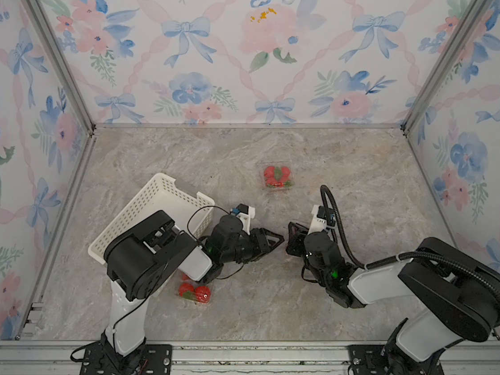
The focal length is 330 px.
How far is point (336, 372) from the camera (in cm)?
74.9
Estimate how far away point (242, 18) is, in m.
0.962
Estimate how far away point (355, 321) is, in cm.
81.9
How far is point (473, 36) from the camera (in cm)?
95.0
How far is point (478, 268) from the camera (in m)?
0.490
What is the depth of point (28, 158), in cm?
91.2
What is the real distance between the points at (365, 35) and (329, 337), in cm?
84.0
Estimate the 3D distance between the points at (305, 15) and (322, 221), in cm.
57.7
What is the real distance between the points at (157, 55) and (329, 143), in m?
0.659
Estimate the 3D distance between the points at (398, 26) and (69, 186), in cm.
115.0
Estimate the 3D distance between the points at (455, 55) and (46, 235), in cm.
134.2
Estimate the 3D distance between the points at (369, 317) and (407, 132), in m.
0.729
